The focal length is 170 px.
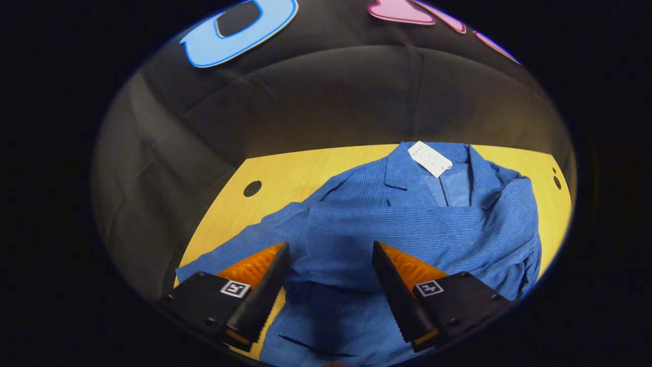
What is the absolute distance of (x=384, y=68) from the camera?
0.616 ft

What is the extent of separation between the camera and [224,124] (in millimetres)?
342

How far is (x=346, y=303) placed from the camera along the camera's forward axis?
0.468 feet

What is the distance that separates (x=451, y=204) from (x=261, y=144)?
455 mm

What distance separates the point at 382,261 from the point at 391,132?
0.30m

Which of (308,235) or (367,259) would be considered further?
(308,235)

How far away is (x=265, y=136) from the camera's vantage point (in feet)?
1.25

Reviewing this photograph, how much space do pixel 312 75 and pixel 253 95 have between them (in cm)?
13.5

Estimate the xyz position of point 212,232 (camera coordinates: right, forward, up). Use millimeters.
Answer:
(-282, 316, -124)

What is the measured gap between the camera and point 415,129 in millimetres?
289

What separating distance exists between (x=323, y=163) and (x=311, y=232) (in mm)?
189

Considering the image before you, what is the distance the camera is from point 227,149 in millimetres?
437

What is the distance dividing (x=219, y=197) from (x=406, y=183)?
1.562 feet

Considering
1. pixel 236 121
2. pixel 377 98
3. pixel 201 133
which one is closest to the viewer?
pixel 377 98

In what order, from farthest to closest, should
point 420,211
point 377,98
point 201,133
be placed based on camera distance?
point 201,133
point 377,98
point 420,211

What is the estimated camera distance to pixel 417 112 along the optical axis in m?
0.25

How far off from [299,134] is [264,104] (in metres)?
0.12

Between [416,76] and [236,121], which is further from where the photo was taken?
[236,121]

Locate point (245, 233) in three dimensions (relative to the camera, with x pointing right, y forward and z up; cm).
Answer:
(-14.8, 25.8, -9.3)

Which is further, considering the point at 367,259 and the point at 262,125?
the point at 262,125

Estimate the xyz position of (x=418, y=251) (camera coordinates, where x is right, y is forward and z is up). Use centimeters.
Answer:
(11.1, 16.2, -8.8)

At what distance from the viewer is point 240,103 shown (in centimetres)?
28.5

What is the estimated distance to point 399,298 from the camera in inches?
2.78
